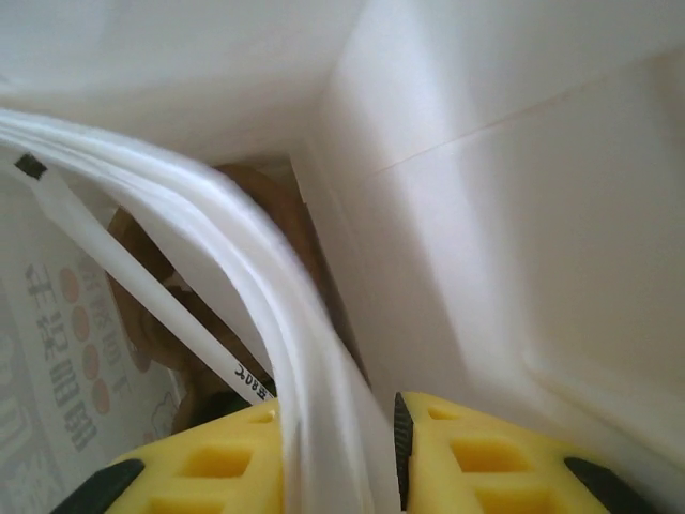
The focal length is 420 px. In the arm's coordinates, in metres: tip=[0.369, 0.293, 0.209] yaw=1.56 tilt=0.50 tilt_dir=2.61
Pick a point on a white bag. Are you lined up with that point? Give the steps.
White bag: pixel (338, 454)
Spot straight below the gripper: (351, 417)
Gap right in the picture: about -0.007 m
Gap up in the picture: about 0.001 m
Picture right, in the arm's axes = (cos(yaw), sin(yaw)) = (cos(1.56), sin(1.56)) = (0.011, 1.000)
Picture up, in the arm's axes = (-sin(yaw), cos(yaw)) = (-1.000, 0.011)
Move = gap right * picture right + gap up * picture up = -0.007 * (0.011, 1.000) + 0.001 * (-1.000, 0.011) = (-0.001, -0.007) m
Goal = tip + move = (0.369, 0.293) + (-0.001, -0.007) = (0.368, 0.286) m
Length of the move = sqrt((-0.001)^2 + (-0.007)^2) = 0.007 m
Lined up (within 0.02 m)? 0.007 < 0.02, so yes
